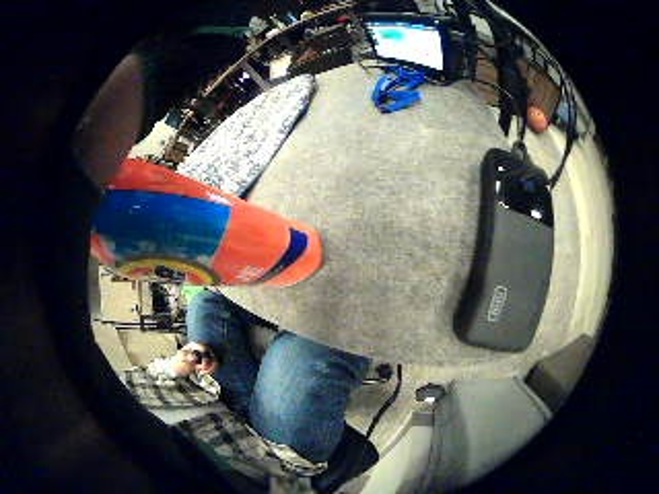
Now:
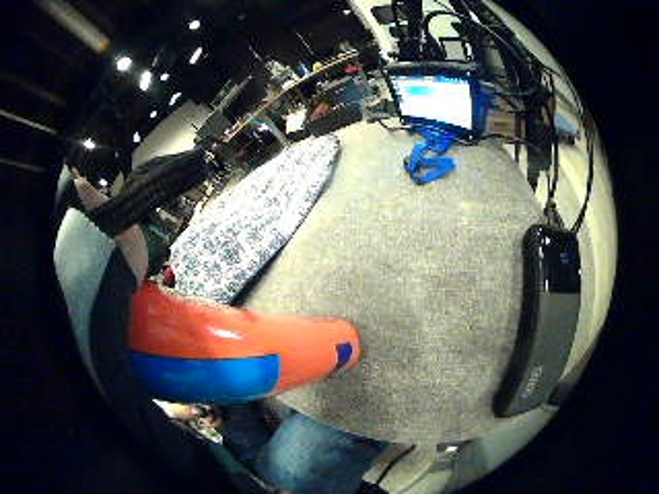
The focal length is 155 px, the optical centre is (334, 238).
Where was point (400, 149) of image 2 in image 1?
[371, 84]
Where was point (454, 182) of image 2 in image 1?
[417, 112]
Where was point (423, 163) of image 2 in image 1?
[389, 95]
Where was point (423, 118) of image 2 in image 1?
[394, 58]
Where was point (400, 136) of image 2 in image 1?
[374, 74]
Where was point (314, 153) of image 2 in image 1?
[289, 90]
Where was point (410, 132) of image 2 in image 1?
[385, 71]
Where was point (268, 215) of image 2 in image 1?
[246, 149]
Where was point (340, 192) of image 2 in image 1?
[313, 122]
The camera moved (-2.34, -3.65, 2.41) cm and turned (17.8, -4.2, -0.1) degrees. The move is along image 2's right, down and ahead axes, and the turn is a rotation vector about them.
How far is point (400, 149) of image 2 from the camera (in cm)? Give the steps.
Match in image 1: (371, 84)
Lens distortion: too large to triangulate
Depth by eye ≈ 19.5 cm
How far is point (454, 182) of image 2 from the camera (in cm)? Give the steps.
Match in image 1: (417, 112)
Lens distortion: too large to triangulate
Depth by eye ≈ 13.7 cm
